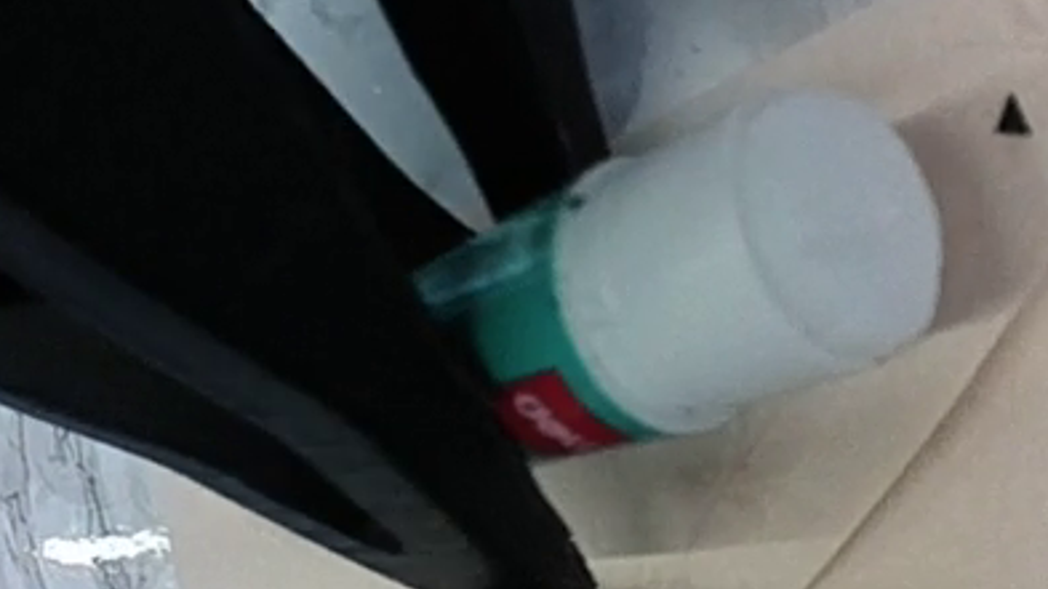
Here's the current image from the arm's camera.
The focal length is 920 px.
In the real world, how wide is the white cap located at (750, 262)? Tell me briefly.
About 1.6 cm, judging by the image.
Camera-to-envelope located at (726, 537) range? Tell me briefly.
Around 8.8 cm.
